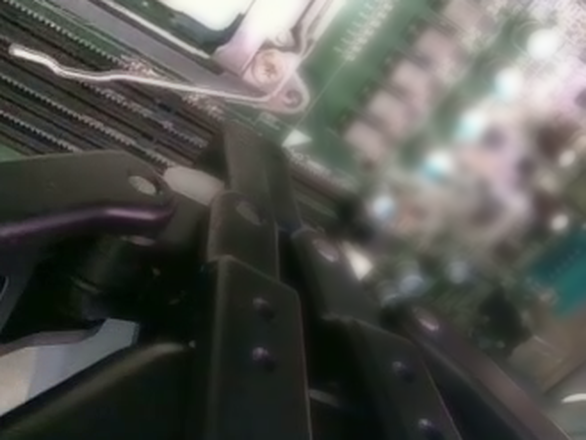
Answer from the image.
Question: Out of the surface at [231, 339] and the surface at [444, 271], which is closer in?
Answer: the surface at [231, 339]

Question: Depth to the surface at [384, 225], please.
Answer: roughly 0.23 m

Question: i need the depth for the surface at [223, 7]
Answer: roughly 0.18 m

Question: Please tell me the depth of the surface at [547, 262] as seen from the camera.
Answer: roughly 0.24 m

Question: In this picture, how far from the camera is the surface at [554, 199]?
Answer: roughly 0.23 m

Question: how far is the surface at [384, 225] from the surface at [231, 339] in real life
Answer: roughly 0.15 m

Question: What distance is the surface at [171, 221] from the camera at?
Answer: roughly 0.11 m

